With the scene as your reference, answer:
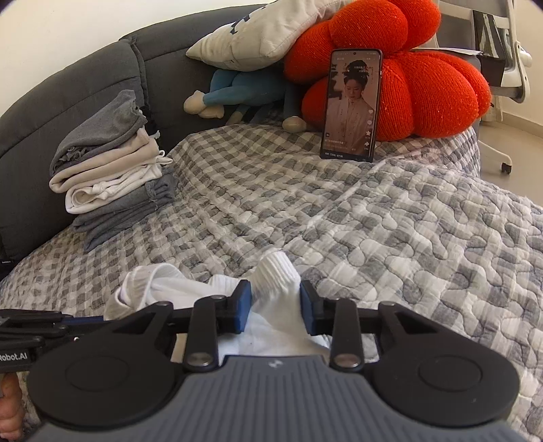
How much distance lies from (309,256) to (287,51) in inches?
14.67

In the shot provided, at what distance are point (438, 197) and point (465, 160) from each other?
25.8cm

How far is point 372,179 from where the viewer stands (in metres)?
0.25

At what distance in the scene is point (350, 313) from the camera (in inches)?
3.18

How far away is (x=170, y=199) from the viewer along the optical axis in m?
0.38

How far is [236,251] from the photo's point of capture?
23.4 cm

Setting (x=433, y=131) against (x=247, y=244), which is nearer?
(x=247, y=244)

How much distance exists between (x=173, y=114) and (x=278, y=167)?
384mm

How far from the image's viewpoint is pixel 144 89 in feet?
1.74

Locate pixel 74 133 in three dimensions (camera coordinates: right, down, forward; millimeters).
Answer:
(-375, -173, 343)

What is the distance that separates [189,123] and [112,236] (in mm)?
348

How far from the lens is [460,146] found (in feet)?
1.16

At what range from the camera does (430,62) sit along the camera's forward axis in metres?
0.26

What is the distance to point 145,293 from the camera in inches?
5.25

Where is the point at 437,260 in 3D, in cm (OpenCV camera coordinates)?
(12.1, 2.6, 15.7)

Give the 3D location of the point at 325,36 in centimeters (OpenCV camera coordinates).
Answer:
(8.6, -30.5, 31.9)

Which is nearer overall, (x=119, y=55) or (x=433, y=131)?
(x=433, y=131)

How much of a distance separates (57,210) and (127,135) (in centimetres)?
33.8

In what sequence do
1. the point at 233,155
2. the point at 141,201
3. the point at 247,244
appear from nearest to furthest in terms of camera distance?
the point at 247,244 → the point at 141,201 → the point at 233,155

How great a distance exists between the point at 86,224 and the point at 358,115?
44.7 cm

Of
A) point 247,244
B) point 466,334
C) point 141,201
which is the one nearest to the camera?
point 466,334

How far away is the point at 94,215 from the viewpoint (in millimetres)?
330

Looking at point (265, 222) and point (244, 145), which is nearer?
point (265, 222)
